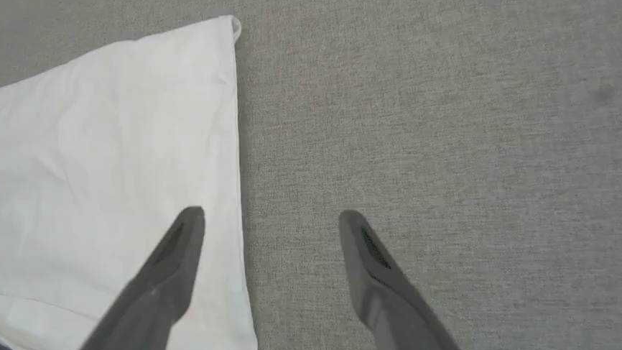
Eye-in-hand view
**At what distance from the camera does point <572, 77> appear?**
16.0 centimetres

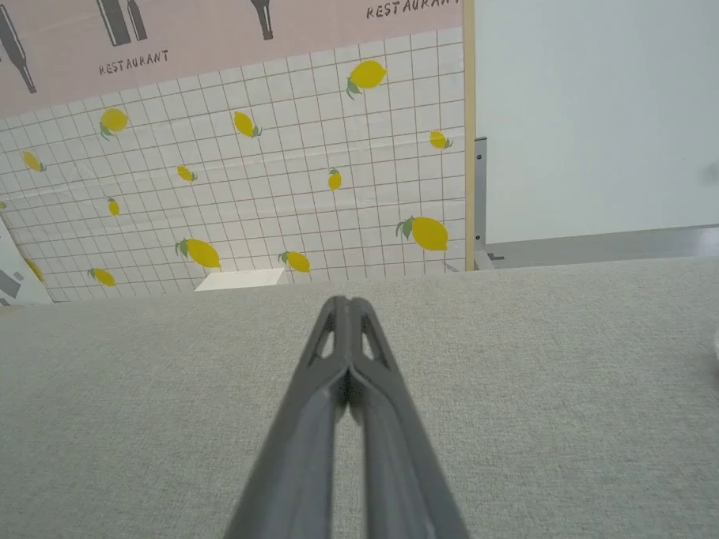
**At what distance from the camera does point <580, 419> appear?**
22.8 centimetres

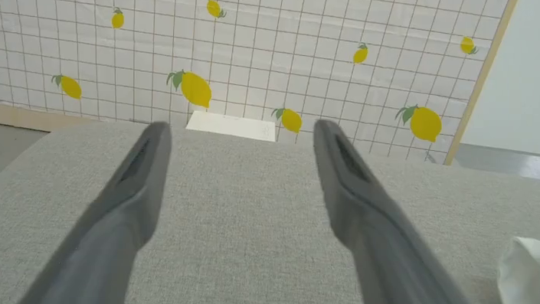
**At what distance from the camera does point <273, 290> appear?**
27.8 centimetres

